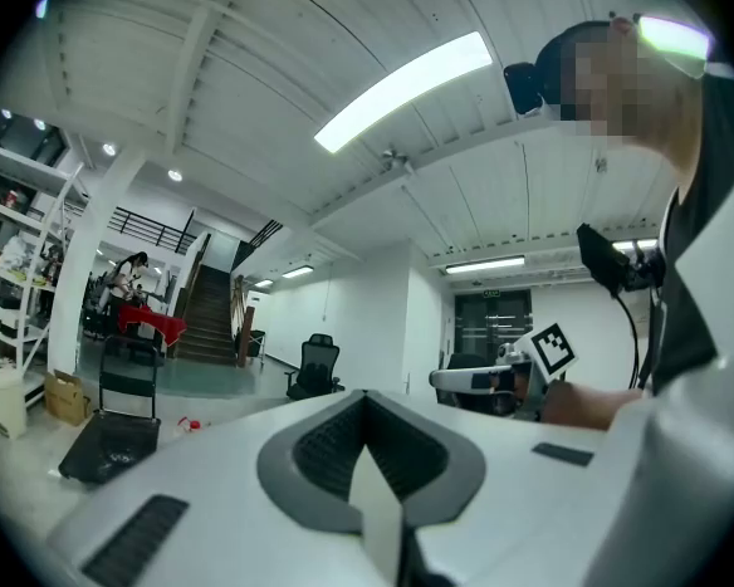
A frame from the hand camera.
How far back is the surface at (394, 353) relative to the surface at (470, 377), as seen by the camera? 2.40 metres.
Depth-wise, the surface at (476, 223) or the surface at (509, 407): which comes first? The surface at (509, 407).
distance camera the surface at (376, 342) 2.85 metres.
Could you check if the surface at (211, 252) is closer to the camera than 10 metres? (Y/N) Y.
